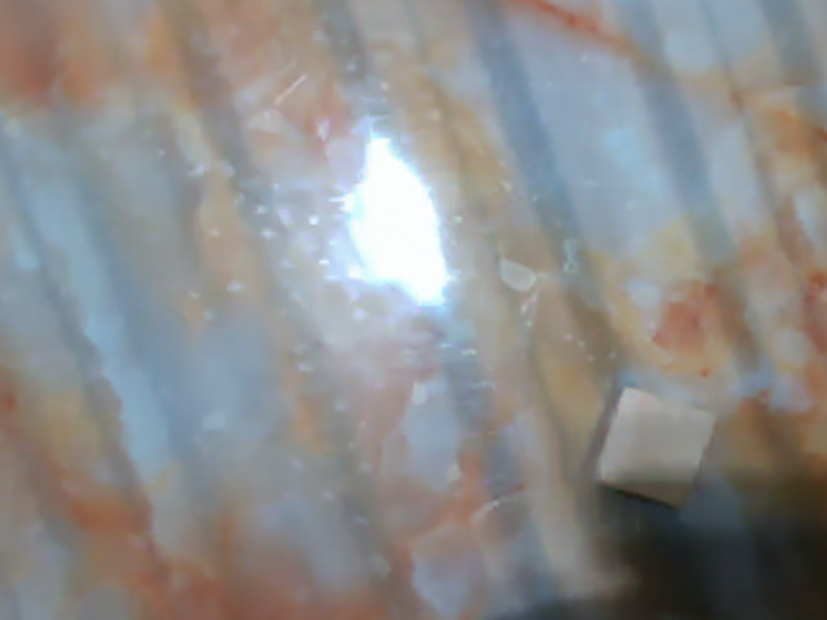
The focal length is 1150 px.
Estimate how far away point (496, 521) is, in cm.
37.5
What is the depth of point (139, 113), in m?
0.368
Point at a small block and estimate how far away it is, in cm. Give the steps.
Location: (659, 432)
Opposite edges: (640, 493), (669, 401)
Span in pixels = sqrt((669 - 640)^2 + (493 - 401)^2) = 96 px
Actual span ≈ 2.9 cm
Distance = focal length * actual span / span in pixels = 1150 * 2.9 / 96 = 34.7 cm
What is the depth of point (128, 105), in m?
0.368
